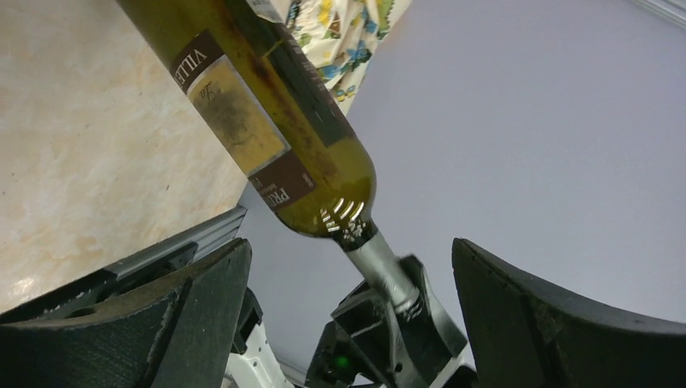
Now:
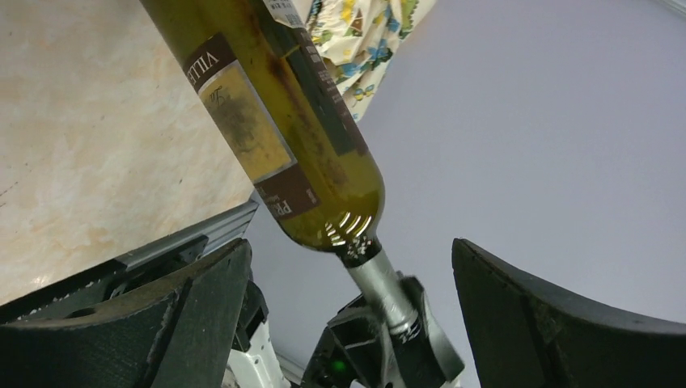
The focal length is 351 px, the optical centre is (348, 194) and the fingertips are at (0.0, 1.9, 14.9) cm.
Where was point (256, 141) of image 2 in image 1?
[249, 132]
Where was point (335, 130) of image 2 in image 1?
[322, 121]
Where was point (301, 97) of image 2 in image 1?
[286, 93]
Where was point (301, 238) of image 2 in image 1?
[297, 225]
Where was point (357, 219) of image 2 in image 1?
[350, 204]
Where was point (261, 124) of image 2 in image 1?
[253, 114]
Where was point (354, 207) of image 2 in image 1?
[347, 194]
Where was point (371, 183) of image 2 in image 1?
[362, 170]
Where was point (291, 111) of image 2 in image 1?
[277, 108]
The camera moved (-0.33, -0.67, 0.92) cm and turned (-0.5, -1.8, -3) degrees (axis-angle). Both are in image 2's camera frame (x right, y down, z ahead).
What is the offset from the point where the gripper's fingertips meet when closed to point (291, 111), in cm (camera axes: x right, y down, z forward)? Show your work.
Match in image 1: (277, 108)
Lens distortion: small
Corrected for the turn = (277, 108) rotated by (0.5, 1.8, 3) degrees = (293, 102)
Disparity in y = 102 - 111 = -9 px, too small to triangulate
Depth by eye ≈ 18.5 cm
Right of the camera = (x - centre x) · depth / focal length = (291 - 348) · 18.5 / 351 = -3.0 cm
Down from the camera = (y - centre y) · depth / focal length = (111 - 194) · 18.5 / 351 = -4.4 cm
Offset = (right, down, depth) - fingertips = (-3.0, -4.4, 18.5) - (0.0, 1.9, 14.9) = (-3.0, -6.3, 3.6) cm
Is that point where the fingertips would close? no
